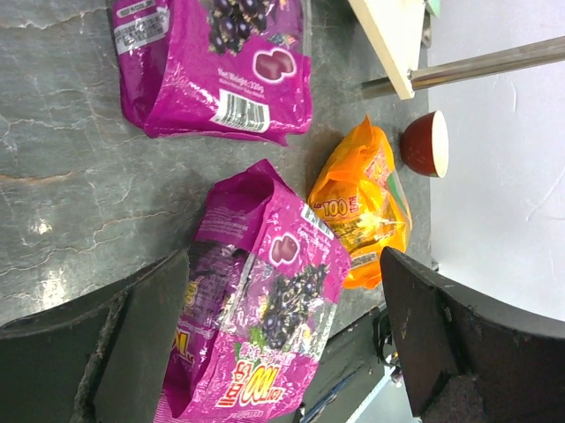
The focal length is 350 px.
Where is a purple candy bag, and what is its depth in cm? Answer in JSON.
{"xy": [218, 68], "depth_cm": 21.0}
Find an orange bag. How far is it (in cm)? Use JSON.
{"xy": [357, 197], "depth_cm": 34.2}
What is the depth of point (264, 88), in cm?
24.3
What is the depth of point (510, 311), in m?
0.081
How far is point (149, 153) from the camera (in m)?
0.222
